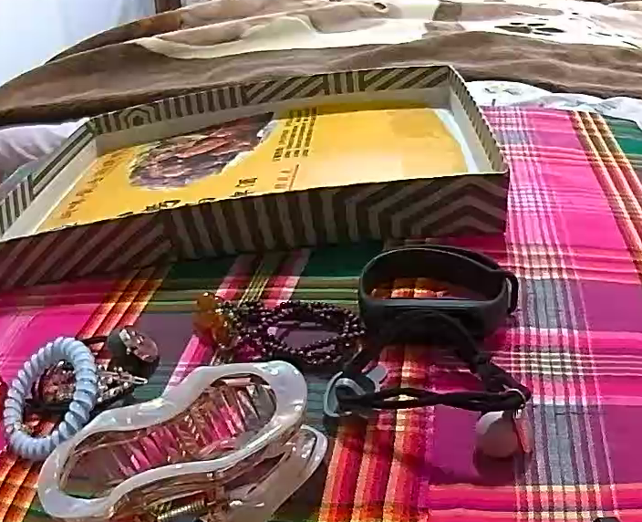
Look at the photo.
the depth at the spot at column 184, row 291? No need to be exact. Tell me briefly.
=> I'd say 0.28 metres.
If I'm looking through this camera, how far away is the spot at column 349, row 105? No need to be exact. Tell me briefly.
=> Around 0.47 metres.
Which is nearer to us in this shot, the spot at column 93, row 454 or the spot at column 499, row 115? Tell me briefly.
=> The spot at column 93, row 454 sits closer.
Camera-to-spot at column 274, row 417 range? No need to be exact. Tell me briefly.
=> I'd estimate 0.16 metres.
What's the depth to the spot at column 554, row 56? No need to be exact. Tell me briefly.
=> It's about 0.84 metres away.
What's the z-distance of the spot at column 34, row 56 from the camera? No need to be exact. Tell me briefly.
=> I'd say 1.74 metres.
